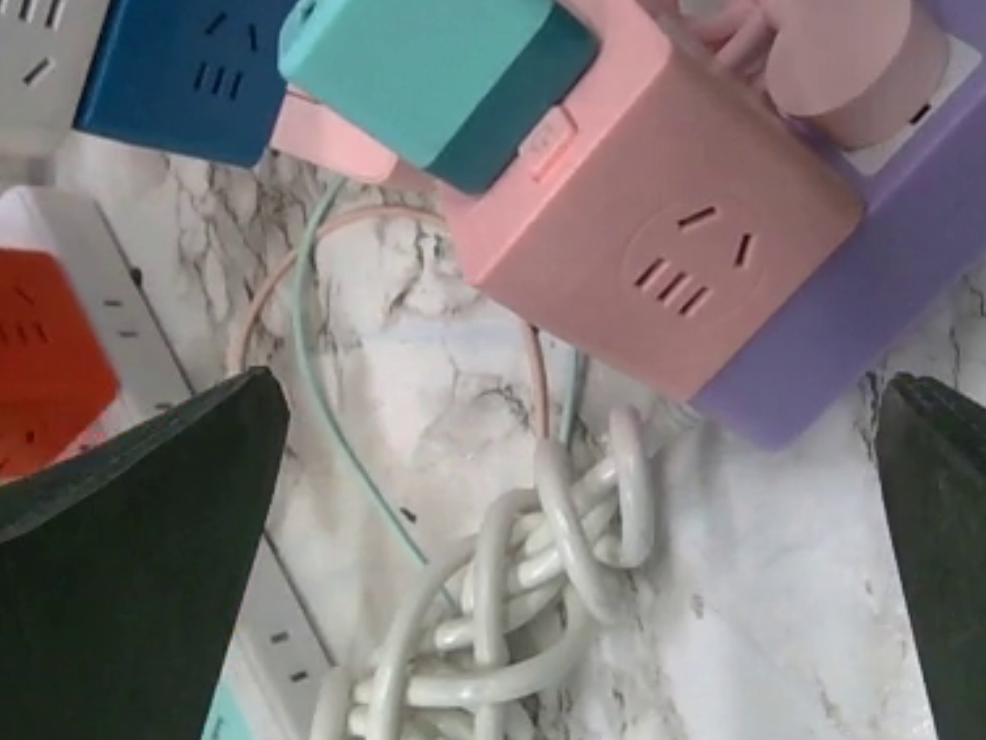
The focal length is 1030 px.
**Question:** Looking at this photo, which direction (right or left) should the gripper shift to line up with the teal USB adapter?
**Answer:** left

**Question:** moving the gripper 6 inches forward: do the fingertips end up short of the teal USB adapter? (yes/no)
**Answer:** No.

